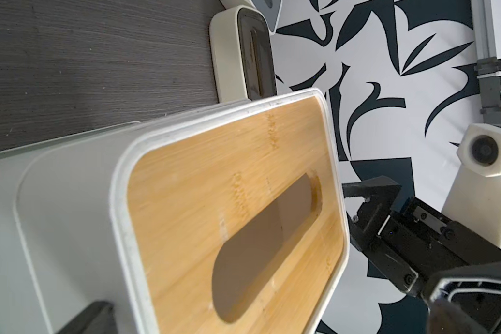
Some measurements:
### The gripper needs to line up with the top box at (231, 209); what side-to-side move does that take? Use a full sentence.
The horizontal offset in the image from the tool tip to the top box at (231, 209) is 1.3 cm left.

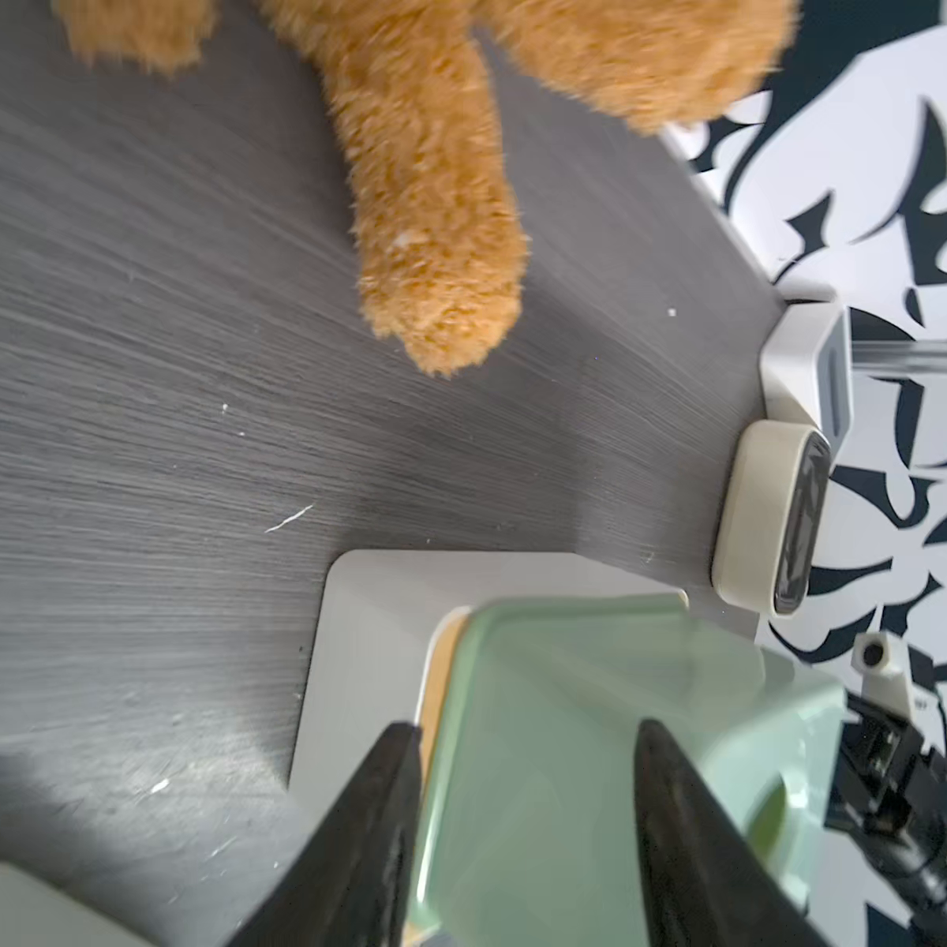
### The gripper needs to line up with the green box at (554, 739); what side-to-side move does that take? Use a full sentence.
The horizontal offset in the image from the tool tip to the green box at (554, 739) is 1.3 cm right.

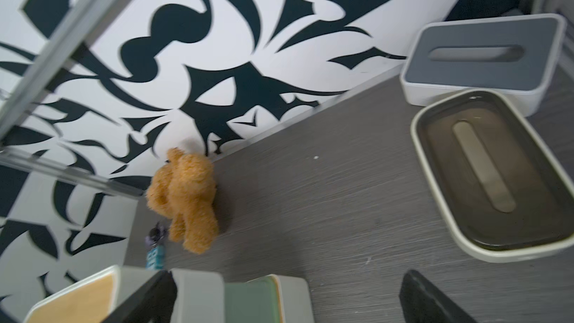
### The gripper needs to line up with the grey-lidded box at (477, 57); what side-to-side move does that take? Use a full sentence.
The horizontal offset in the image from the tool tip to the grey-lidded box at (477, 57) is 27.9 cm right.

